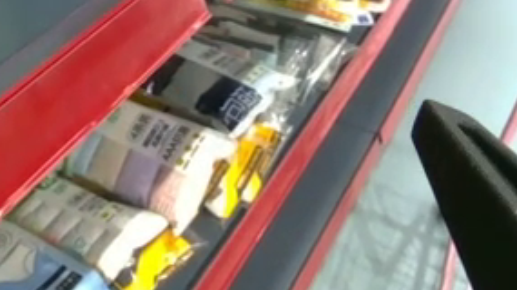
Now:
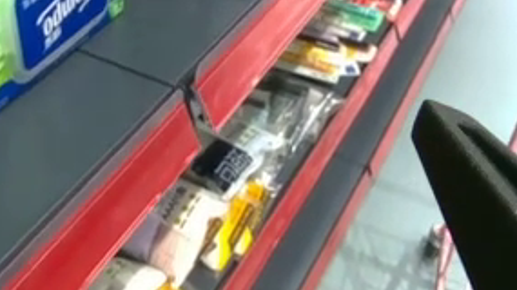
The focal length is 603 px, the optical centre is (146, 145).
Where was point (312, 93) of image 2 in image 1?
[324, 39]
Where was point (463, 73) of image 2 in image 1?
[473, 43]
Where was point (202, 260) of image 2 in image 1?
[206, 206]
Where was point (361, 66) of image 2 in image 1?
[375, 16]
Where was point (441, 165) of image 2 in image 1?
on the gripper
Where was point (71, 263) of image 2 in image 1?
[49, 116]
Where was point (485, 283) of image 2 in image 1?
on the gripper
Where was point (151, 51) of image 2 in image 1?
out of view
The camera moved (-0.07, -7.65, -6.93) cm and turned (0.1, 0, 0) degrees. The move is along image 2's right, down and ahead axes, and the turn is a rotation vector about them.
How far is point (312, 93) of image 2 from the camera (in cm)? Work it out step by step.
Match in image 1: (324, 39)
Lens distortion: small
Corrected for the turn = (324, 39) rotated by (-0.1, 0, 0) degrees = (324, 40)
Parallax in y = 40 - 93 = -53 px
Pixels from centre = 40 - 145 = -105 px
Depth = (focal length * move down - pixels from centre * move ahead) / parallax = (603 * (-7.65) - (-105) * (-6.93)) / (-53) = (-4612.95 - 727.65) / (-53) = -5340.6 / (-53) = 100.8 cm
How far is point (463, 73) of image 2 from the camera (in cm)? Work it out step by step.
Match in image 1: (473, 43)
Lens distortion: small
Corrected for the turn = (473, 43) rotated by (-0.1, 0, 0) degrees = (473, 44)
Parallax in y = 44 - 73 = -29 px
Pixels from centre = 44 - 145 = -101 px
Depth = (focal length * move down - pixels from centre * move ahead) / parallax = (603 * (-7.65) - (-101) * (-6.93)) / (-29) = (-4612.95 - 699.93) / (-29) = -5312.88 / (-29) = 183.2 cm
